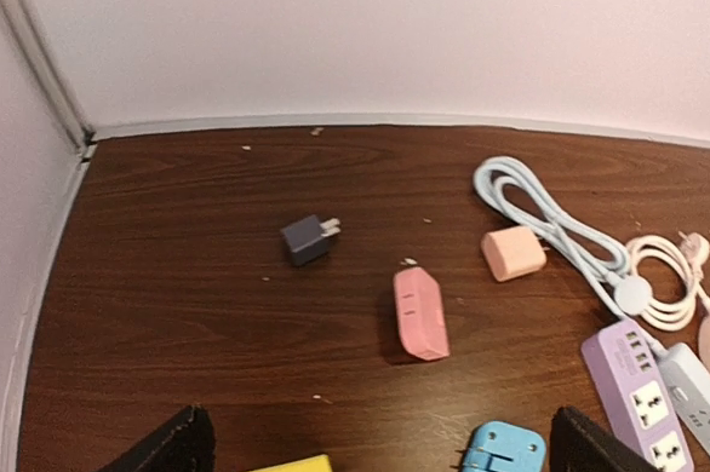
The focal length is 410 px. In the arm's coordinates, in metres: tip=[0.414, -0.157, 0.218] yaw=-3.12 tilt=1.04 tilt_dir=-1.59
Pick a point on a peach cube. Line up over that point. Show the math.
Peach cube: pixel (513, 253)
Where the gripper would land: (357, 461)
Offset right in the picture ≈ 0.129 m
Offset up in the picture ≈ 0.166 m
Picture right, in the arm's axes = (cos(yaw), sin(yaw)) = (cos(-3.12), sin(-3.12)) = (-1.000, -0.022)
Picture up, in the arm's axes = (-sin(yaw), cos(yaw)) = (0.022, -1.000)
Move = offset right × picture right + offset up × picture up = 0.129 × (-1.000, -0.022) + 0.166 × (0.022, -1.000) = (-0.125, -0.169) m
New position = tip + move = (0.414, -0.157) + (-0.125, -0.169) = (0.289, -0.326) m
Distance to move = √((-0.125)² + (-0.169)²) = 0.210 m
Already lined up (within 0.02 m)? 0.210 ≥ 0.02, so no
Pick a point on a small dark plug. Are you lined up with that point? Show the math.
Small dark plug: pixel (307, 239)
Where the gripper would land: (357, 461)
Offset right in the picture ≈ -0.048 m
Offset up in the picture ≈ 0.171 m
Picture right, in the arm's axes = (cos(yaw), sin(yaw)) = (cos(-3.12), sin(-3.12)) = (-1.000, -0.022)
Picture up, in the arm's axes = (-sin(yaw), cos(yaw)) = (0.022, -1.000)
Move = offset right × picture right + offset up × picture up = -0.048 × (-1.000, -0.022) + 0.171 × (0.022, -1.000) = (0.052, -0.170) m
New position = tip + move = (0.414, -0.157) + (0.052, -0.170) = (0.466, -0.327) m
Distance to move = √(0.052² + (-0.170)²) = 0.178 m
Lined up (within 0.02 m)? 0.178 ≥ 0.02, so no
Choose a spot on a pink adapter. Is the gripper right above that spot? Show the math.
Pink adapter: pixel (422, 312)
Where the gripper would land: (357, 461)
Offset right in the picture ≈ 0.041 m
Offset up in the picture ≈ 0.100 m
Picture right, in the arm's axes = (cos(yaw), sin(yaw)) = (cos(-3.12), sin(-3.12)) = (-1.000, -0.022)
Picture up, in the arm's axes = (-sin(yaw), cos(yaw)) = (0.022, -1.000)
Move = offset right × picture right + offset up × picture up = 0.041 × (-1.000, -0.022) + 0.100 × (0.022, -1.000) = (-0.039, -0.101) m
New position = tip + move = (0.414, -0.157) + (-0.039, -0.101) = (0.375, -0.258) m
Distance to move = √((-0.039)² + (-0.101)²) = 0.108 m
Lined up (within 0.02 m)? 0.108 ≥ 0.02, so no
